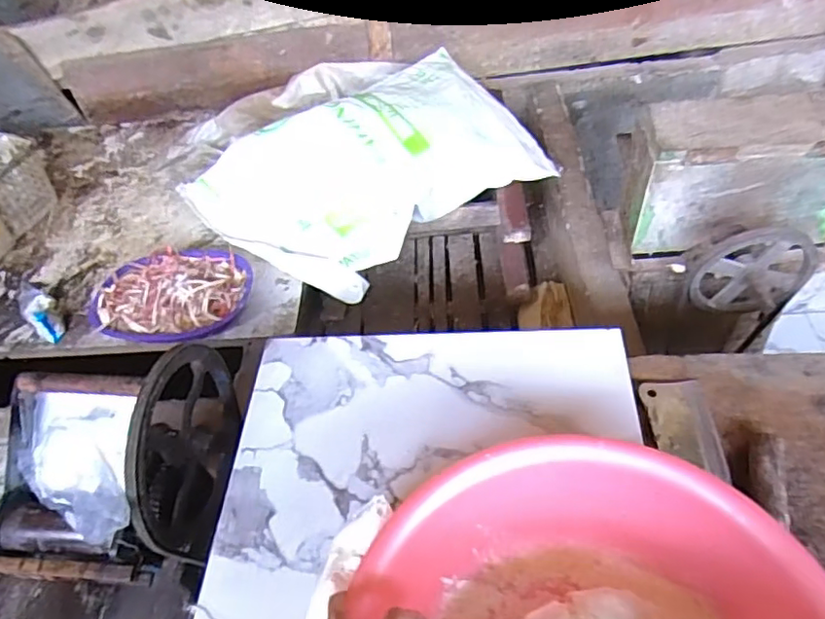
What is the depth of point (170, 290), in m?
1.12
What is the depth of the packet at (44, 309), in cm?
119.3
